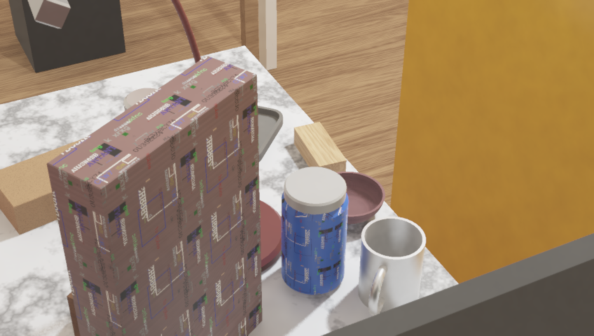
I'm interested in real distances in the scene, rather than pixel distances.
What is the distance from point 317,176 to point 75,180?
0.352m

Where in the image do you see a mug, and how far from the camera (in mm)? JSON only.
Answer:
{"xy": [390, 272], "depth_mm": 989}

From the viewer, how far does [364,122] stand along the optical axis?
9.261ft

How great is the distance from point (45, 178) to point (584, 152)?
0.726m

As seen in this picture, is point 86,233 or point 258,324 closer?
point 86,233

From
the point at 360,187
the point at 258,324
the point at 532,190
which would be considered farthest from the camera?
the point at 532,190

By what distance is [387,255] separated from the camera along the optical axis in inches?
41.84

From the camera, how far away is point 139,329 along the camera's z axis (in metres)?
0.811

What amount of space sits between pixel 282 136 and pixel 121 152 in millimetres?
576

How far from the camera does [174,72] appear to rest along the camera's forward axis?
1424 mm

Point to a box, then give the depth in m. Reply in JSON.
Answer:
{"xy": [167, 211], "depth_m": 0.783}

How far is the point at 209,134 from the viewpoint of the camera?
79.5 centimetres

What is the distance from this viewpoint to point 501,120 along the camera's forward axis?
145.6 centimetres

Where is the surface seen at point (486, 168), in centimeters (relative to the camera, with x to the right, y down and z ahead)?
(31.1, 0.1, 153.1)

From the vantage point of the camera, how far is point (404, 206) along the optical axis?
1834mm

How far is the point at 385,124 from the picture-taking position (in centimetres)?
281.8

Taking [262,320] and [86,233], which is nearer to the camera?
[86,233]

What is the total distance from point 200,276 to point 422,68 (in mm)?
867

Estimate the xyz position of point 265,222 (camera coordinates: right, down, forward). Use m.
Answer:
(-0.038, 0.065, 1.121)
